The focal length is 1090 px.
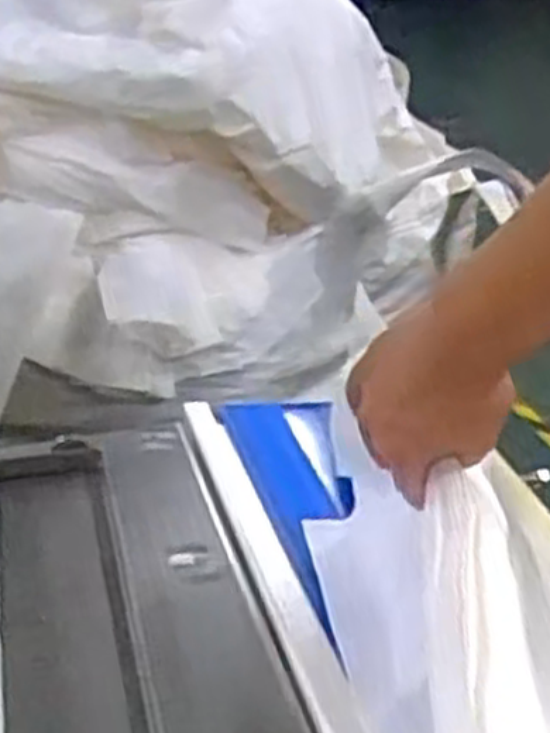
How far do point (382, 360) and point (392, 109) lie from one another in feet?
4.029

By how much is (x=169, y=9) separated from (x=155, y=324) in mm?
424

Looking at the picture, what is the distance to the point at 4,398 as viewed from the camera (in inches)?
59.87

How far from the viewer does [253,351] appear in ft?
5.124

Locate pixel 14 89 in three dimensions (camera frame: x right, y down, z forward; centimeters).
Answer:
(-35.4, -37.5, 152.3)

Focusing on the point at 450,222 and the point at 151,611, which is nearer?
the point at 151,611

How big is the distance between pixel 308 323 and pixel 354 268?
4.51 inches

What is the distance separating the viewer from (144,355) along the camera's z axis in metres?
1.475

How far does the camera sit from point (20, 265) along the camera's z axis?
1.505 meters

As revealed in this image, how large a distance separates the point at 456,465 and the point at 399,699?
0.448ft

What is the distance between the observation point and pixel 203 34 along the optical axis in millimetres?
1525

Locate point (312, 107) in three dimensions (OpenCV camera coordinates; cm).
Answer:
(5.5, -38.1, 166.4)

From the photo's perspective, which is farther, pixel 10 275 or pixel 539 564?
pixel 10 275

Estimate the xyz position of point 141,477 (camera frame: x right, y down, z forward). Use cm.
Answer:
(-10.0, 8.3, 81.4)

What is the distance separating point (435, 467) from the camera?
626 millimetres

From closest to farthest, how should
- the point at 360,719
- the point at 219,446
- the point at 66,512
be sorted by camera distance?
the point at 360,719 < the point at 66,512 < the point at 219,446

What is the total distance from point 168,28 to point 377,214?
0.384 metres

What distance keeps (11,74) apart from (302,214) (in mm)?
439

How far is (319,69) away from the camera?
165.3 centimetres

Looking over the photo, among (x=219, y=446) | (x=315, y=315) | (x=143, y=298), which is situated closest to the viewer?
(x=219, y=446)

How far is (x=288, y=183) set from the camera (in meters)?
1.472

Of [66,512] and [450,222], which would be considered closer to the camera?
[66,512]

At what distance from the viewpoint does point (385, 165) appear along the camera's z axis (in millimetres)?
1788
